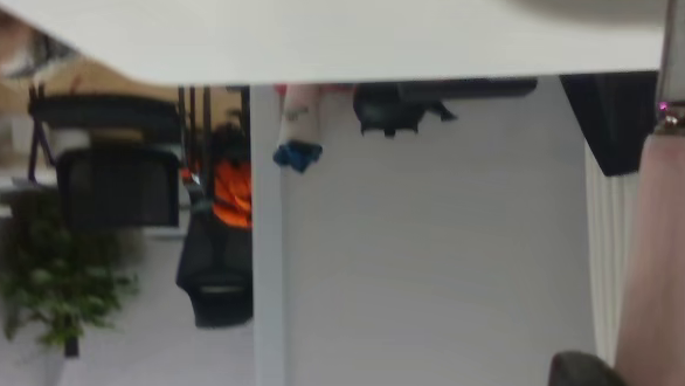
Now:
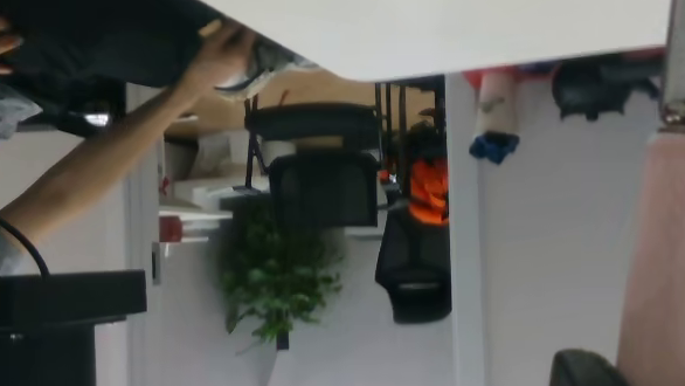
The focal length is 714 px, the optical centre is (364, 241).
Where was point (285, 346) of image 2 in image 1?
[75, 354]
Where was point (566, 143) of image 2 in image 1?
[366, 155]
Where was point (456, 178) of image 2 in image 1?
[259, 183]
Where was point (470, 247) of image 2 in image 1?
[273, 254]
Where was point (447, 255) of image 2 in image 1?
[251, 258]
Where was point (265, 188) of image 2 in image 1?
[52, 182]
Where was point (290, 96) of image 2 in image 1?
[83, 82]
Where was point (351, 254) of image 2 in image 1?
[150, 255]
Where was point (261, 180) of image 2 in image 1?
[46, 172]
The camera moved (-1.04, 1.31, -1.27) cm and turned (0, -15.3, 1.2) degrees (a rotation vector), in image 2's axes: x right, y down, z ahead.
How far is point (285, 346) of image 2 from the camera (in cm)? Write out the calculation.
Same point in image 1: (75, 354)
Lens distortion: small
Without the rotation = (75, 354) rotated by (0, 15.3, -1.2) degrees = (282, 350)
Shift in y = 350 - 346 = 4 px, too small to triangulate
Estimated depth ≈ 419.9 cm
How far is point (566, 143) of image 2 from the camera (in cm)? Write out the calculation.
Same point in image 1: (366, 155)
Lens distortion: small
Without the rotation = (366, 155) rotated by (0, 15.3, -1.2) degrees = (560, 150)
Shift in y = 150 - 143 = 7 px, too small to triangulate
Estimated depth ≈ 129.9 cm
